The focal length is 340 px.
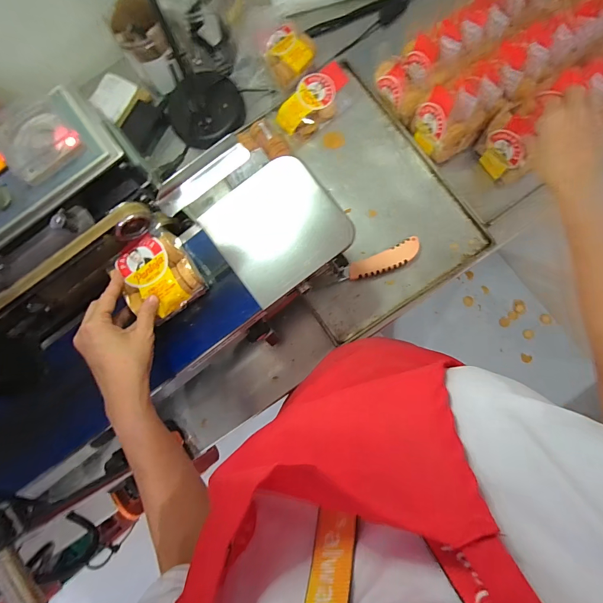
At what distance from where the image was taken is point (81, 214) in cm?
39.5

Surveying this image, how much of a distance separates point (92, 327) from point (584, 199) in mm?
531

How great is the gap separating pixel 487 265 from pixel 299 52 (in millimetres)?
1086

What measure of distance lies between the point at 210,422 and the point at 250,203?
14.67 inches

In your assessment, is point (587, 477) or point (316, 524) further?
point (316, 524)

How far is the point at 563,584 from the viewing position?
0.463 ft

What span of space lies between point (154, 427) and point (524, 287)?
1412mm

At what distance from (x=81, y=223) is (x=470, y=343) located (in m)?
1.298

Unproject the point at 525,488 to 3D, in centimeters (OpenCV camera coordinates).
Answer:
(11.7, 9.7, 17.7)

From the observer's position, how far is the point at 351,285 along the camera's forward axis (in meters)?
0.575

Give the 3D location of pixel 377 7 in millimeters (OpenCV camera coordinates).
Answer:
(147, -568, 656)

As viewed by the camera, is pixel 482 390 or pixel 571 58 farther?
pixel 571 58

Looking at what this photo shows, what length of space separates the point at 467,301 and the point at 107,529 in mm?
1346

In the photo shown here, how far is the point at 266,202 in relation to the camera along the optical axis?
17.61 inches

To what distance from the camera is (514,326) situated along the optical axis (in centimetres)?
130.4

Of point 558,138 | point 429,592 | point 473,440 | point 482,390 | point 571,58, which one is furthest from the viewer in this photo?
point 571,58

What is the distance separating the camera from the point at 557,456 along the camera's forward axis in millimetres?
183

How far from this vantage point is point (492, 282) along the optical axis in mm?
1332

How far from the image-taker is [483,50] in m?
0.517

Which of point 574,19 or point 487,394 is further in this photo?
point 574,19

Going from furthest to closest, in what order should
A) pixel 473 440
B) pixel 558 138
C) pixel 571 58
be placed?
pixel 571 58, pixel 558 138, pixel 473 440

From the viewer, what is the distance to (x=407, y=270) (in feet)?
1.870

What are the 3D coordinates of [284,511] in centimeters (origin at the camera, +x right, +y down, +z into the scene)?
(-1.1, 14.1, 22.7)
